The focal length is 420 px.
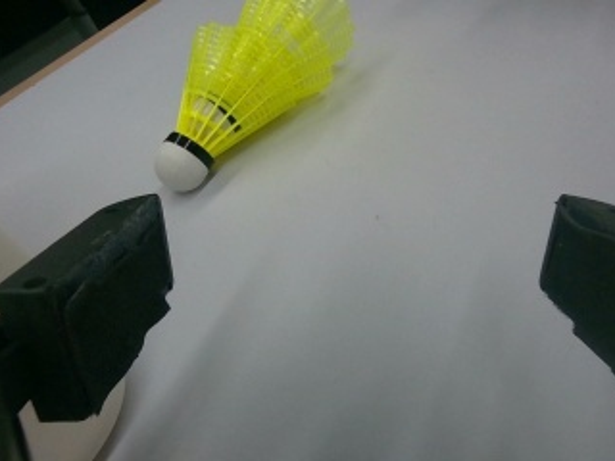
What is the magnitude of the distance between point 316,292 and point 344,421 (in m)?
0.049

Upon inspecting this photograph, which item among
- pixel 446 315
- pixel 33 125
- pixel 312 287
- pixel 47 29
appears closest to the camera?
pixel 446 315

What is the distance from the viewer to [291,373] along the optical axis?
142mm

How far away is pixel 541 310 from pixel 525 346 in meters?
0.015

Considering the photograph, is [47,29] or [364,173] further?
[47,29]

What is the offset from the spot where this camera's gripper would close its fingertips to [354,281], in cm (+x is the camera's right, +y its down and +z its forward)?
(0.3, 1.7, 4.9)

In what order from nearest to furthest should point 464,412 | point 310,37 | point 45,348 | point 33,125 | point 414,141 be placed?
point 45,348 → point 464,412 → point 414,141 → point 310,37 → point 33,125

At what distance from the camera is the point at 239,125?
22.2 cm

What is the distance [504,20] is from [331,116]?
0.141 meters

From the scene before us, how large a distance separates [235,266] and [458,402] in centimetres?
10.3

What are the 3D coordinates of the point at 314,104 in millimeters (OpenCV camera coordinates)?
(4, -77, 255)

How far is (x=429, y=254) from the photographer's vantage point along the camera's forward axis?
0.159 metres

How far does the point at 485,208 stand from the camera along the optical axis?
0.167 meters

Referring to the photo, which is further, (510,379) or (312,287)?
(312,287)

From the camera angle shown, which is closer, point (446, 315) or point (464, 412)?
point (464, 412)

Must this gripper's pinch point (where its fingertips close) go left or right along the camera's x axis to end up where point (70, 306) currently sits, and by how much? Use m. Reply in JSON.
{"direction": "left", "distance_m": 0.052}

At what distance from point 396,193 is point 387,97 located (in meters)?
0.081

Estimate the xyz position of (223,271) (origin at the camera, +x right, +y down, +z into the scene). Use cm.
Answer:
(-3.6, 1.8, 18.1)

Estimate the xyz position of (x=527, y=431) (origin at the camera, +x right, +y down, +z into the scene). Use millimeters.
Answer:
(61, 55, 111)

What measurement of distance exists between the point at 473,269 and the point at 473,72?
0.142 metres

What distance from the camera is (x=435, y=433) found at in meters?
0.117

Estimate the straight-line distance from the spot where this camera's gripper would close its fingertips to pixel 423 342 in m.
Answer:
0.049

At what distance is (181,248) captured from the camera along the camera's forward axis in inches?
7.76

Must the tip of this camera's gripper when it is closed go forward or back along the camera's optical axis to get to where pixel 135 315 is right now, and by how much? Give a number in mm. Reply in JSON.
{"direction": "back", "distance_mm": 28}

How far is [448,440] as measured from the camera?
4.53 inches

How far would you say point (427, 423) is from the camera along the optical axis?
0.120 m

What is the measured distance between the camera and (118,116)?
31.1cm
